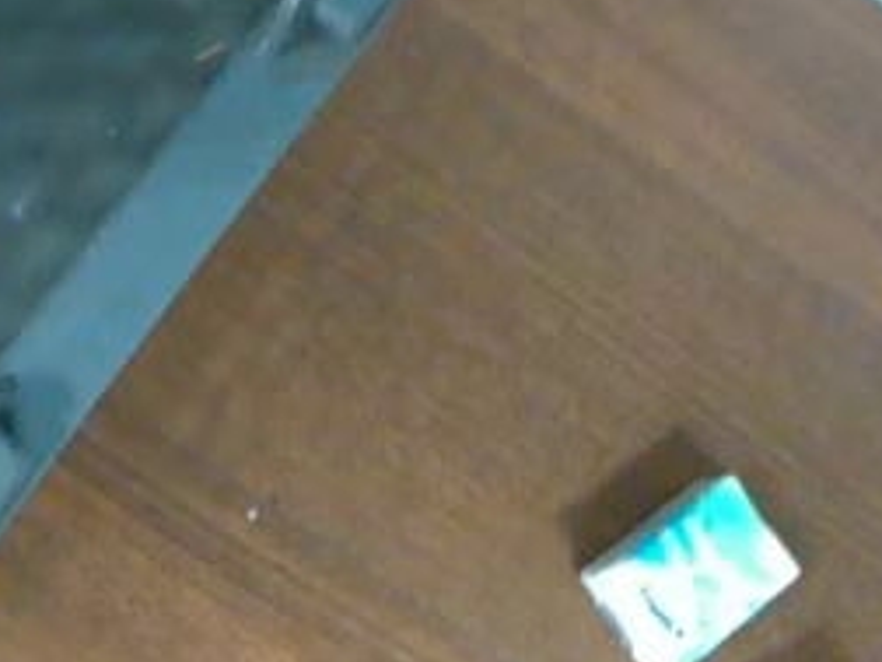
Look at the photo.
1. What would you say the width of the green packet at (701,565) is (mm)? Reply in plain English.
It's about 77 millimetres across.
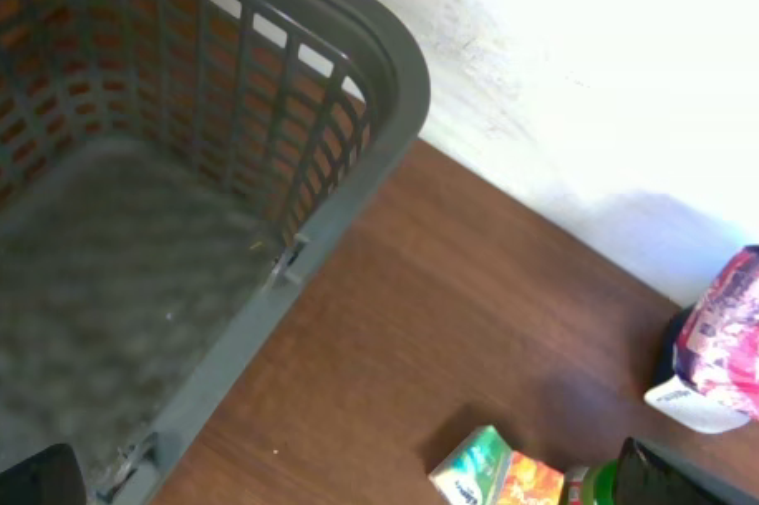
2. What would you say the width of the green snack packet at (463,477) is (mm)? Reply in plain English.
It's about 44 millimetres across.
